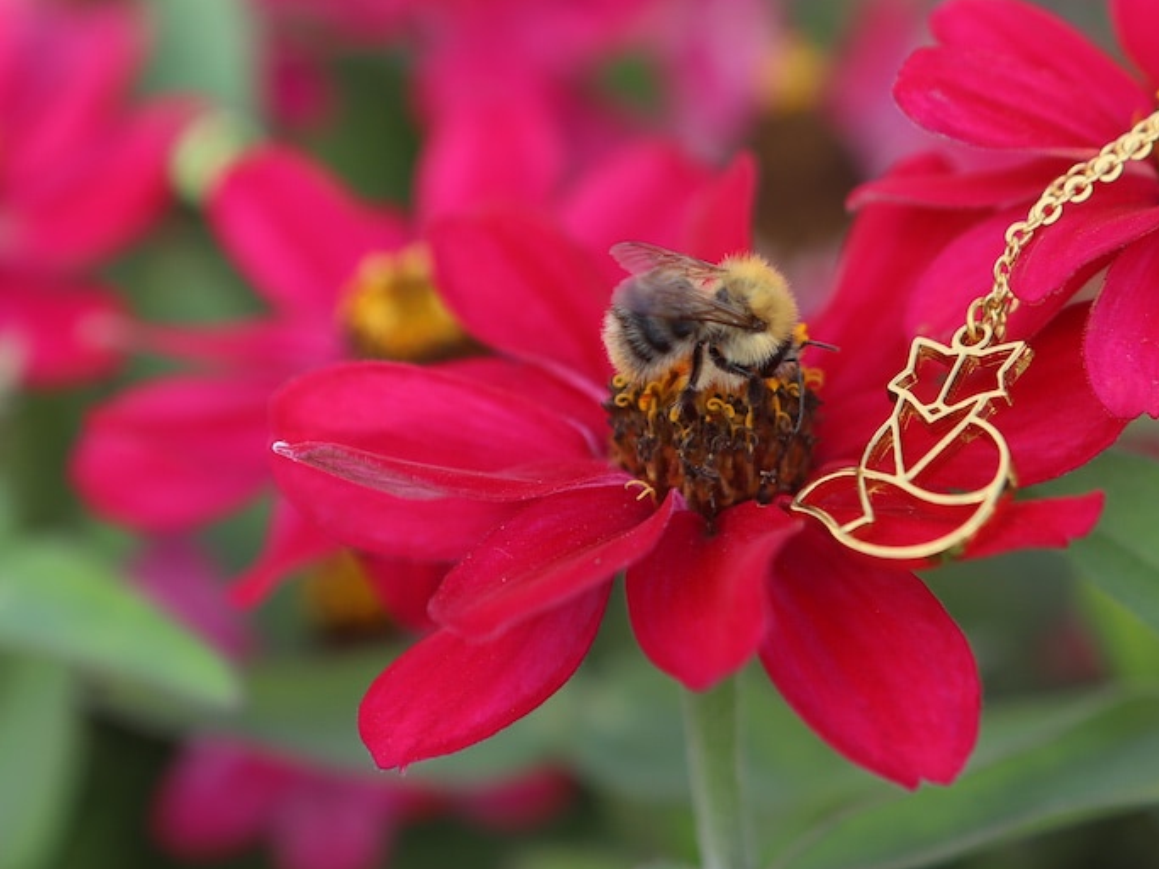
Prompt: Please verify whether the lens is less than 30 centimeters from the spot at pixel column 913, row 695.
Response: Yes.

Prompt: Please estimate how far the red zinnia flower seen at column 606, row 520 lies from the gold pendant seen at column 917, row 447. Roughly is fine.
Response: About 2 centimeters.

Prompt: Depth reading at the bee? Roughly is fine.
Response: About 17 centimeters.

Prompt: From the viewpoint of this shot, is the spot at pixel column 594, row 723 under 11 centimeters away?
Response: No.

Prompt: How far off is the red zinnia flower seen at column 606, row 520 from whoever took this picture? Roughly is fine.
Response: About 18 centimeters.

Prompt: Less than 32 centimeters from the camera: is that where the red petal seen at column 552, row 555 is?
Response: Yes.

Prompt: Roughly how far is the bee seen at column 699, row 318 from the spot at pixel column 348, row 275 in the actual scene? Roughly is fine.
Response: About 8 centimeters.

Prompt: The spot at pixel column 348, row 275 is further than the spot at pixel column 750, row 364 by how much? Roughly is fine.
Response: About 7 centimeters.

